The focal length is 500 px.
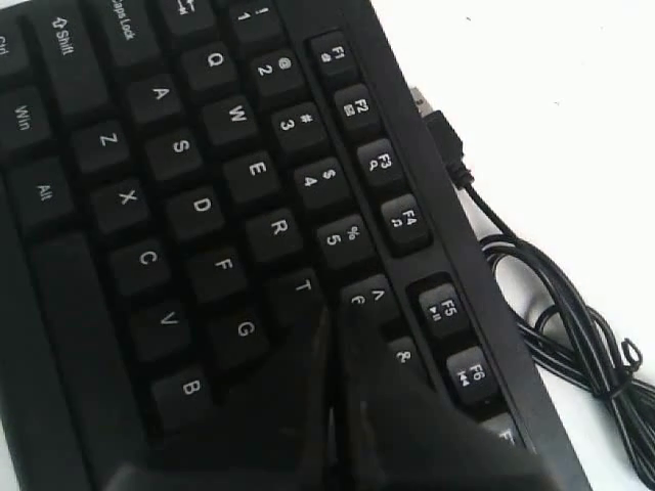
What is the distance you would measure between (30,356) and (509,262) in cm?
15.1

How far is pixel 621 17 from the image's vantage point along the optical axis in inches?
7.91

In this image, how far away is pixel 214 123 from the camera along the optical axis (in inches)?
6.03

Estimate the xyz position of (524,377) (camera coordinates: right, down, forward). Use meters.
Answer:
(0.057, 0.044, 0.146)

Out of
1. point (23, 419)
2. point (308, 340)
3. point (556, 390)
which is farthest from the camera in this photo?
point (556, 390)

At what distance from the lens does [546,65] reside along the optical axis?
0.195m

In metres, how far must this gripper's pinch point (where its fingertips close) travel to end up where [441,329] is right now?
0.040

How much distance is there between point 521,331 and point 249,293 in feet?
0.294

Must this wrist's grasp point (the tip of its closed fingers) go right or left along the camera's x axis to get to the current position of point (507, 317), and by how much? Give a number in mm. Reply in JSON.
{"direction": "right", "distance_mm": 52}

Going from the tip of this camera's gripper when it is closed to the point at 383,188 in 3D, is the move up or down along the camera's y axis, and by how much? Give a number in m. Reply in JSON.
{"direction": "up", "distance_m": 0.045}

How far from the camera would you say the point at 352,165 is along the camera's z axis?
156 millimetres

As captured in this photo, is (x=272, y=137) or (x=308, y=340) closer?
(x=308, y=340)

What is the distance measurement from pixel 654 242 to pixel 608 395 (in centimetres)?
6.0

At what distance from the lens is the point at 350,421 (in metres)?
0.069

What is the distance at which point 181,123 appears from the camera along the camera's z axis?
0.154m

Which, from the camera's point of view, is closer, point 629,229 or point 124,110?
point 124,110

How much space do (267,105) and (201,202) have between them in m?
0.037

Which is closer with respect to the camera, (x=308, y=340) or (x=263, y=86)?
(x=308, y=340)

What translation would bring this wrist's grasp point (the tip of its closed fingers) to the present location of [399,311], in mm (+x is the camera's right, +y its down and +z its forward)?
(20, -9, 26)

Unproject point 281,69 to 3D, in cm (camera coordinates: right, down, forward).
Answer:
(-1.4, -4.9, 15.9)

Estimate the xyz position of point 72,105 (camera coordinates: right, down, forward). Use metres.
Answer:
(-0.076, -0.036, 0.151)

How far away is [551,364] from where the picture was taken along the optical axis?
16.5 cm

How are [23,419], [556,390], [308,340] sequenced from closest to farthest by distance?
[308,340], [23,419], [556,390]

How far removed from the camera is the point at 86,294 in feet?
0.463

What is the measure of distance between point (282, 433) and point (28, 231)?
0.117 m

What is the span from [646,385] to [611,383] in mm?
15

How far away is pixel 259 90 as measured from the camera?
15.7cm
